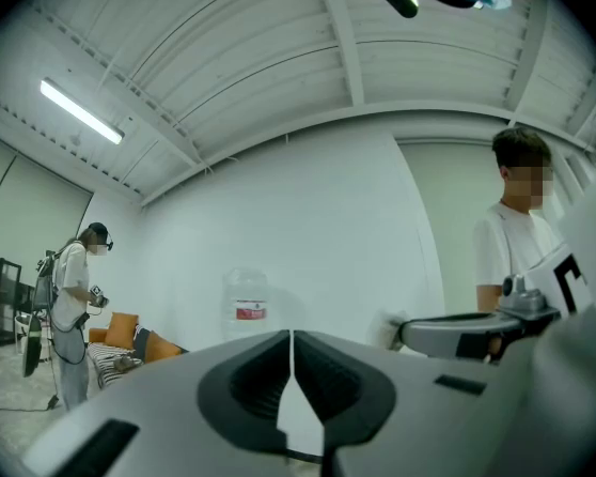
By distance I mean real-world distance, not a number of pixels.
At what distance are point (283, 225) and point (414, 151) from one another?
1357 mm

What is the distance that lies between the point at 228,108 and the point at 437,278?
222.3cm

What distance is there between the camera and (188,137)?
60.74 inches

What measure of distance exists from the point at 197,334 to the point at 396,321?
1551 millimetres

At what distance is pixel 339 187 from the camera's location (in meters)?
1.165

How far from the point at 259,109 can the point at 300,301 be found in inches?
70.38

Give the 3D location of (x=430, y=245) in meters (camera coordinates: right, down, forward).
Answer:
(0.802, 0.028, 0.817)

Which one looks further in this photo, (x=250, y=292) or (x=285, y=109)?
(x=285, y=109)

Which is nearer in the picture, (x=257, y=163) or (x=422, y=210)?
(x=422, y=210)

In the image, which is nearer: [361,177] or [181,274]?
[361,177]

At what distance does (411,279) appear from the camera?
786 millimetres

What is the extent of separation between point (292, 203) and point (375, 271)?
77.2 centimetres

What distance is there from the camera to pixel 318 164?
1317 mm

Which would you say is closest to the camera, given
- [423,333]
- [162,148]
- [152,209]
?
[423,333]

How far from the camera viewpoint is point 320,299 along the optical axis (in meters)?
0.909

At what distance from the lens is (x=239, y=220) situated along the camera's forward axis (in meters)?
1.379

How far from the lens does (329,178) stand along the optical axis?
1224mm

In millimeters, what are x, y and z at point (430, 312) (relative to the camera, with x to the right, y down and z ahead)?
(734, 392, 682)

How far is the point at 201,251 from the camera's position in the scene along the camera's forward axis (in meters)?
1.421

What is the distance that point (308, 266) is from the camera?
40.00 inches

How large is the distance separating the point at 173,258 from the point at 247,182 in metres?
1.206

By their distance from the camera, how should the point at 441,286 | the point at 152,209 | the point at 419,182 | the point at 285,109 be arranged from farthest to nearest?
the point at 152,209 → the point at 285,109 → the point at 419,182 → the point at 441,286

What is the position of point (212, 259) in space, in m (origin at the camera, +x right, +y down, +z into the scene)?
(-0.771, 0.179, 1.331)
